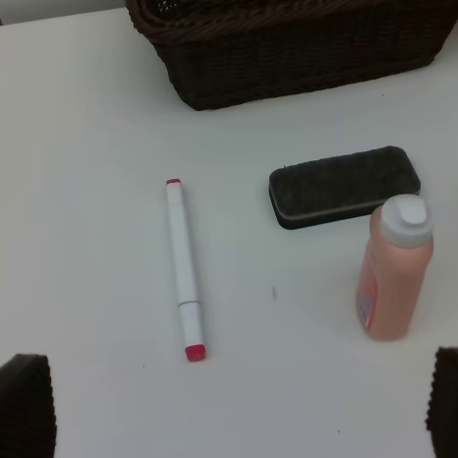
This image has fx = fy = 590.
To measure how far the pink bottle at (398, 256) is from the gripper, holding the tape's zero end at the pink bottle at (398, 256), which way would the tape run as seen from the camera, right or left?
Left

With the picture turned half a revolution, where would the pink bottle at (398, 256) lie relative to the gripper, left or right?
Left

